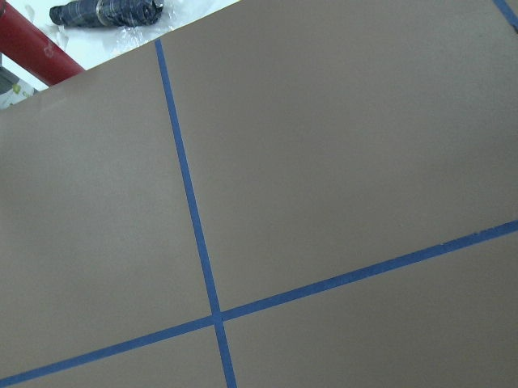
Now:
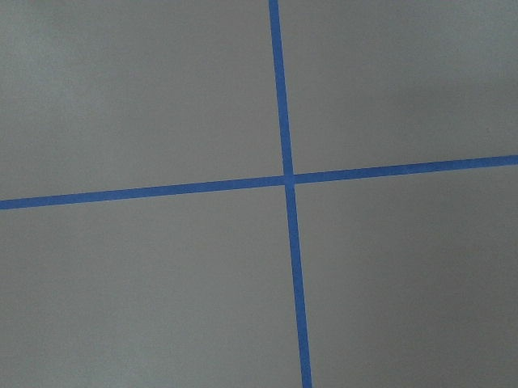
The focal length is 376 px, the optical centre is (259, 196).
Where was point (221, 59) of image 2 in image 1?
[146, 219]
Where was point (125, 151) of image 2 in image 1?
[74, 319]
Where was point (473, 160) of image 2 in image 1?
[394, 260]
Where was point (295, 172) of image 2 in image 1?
[222, 309]
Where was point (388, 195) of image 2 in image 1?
[316, 315]
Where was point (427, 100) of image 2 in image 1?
[332, 212]
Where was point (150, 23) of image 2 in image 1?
[91, 204]
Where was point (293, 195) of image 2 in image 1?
[223, 333]
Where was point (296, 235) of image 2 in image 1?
[233, 377]
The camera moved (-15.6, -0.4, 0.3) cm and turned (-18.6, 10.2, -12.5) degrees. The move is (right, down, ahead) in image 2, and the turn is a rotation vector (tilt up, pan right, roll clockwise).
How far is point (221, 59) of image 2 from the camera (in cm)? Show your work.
In image 1: (146, 219)
Lens distortion: small
Corrected for the turn = (146, 219) rotated by (18.6, -10.2, 12.5) degrees = (72, 55)
Shift in x = 72 - 221 = -149 px
Pixels from centre = 72 - 259 = -187 px
Depth = (focal length * move right - pixels from centre * move ahead) / shift = (376 * (-15.6) - (-187) * 0.3) / (-149) = (-5865.6 - (-56.1)) / (-149) = -5809.5 / (-149) = 39.0 cm
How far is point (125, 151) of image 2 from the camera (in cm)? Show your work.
In image 1: (74, 319)
Lens distortion: small
Corrected for the turn = (74, 319) rotated by (18.6, -10.2, 12.5) degrees = (-20, 147)
Shift in x = -20 - 125 = -145 px
Pixels from centre = -20 - 259 = -279 px
Depth = (focal length * move right - pixels from centre * move ahead) / shift = (376 * (-15.6) - (-279) * 0.3) / (-145) = (-5865.6 - (-83.7)) / (-145) = -5781.9 / (-145) = 39.9 cm
